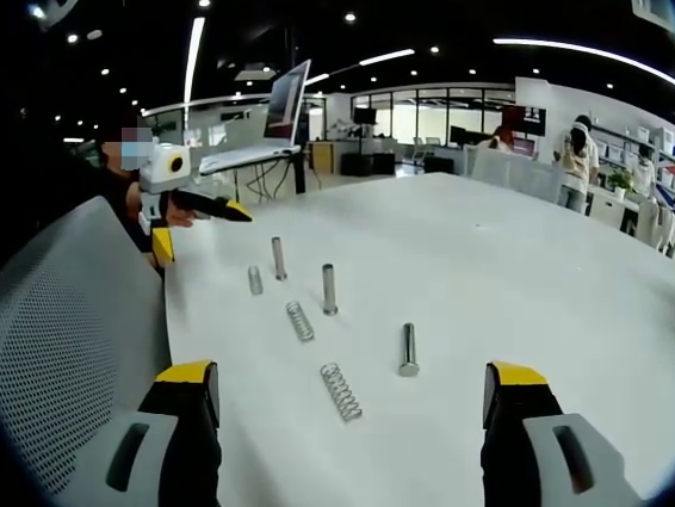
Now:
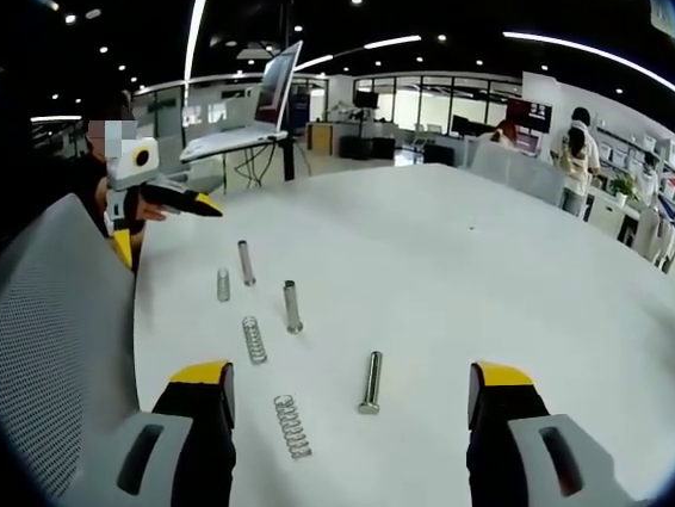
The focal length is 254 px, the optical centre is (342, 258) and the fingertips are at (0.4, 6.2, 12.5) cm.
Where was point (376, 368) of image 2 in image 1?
[411, 336]
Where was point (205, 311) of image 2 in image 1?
[240, 304]
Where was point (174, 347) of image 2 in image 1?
[213, 339]
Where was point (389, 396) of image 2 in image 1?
[424, 360]
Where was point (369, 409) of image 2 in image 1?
[409, 369]
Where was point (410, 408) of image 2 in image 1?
[442, 375]
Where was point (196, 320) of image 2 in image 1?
[232, 312]
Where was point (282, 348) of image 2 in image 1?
[322, 328]
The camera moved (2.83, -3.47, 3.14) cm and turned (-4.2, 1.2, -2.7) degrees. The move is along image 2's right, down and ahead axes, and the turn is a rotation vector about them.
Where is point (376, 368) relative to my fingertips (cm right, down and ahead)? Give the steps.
In image 1: (411, 336)
Lens distortion: too large to triangulate
Depth by eye ~ 20.6 cm
Right of the camera ~ 3.0 cm
Down from the camera ~ 9.7 cm
Offset = (right, down, depth) - fingertips = (3.0, 9.7, 20.6) - (0.4, 6.2, 12.5) = (2.6, 3.5, 8.1) cm
Between the fingers? no
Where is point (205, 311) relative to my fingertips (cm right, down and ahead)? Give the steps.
In image 1: (240, 304)
Lens distortion: too large to triangulate
Depth by eye ~ 26.5 cm
Right of the camera ~ -16.2 cm
Down from the camera ~ 6.4 cm
Offset = (right, down, depth) - fingertips = (-16.2, 6.4, 26.5) - (0.4, 6.2, 12.5) = (-16.6, 0.2, 14.0) cm
Between the fingers? no
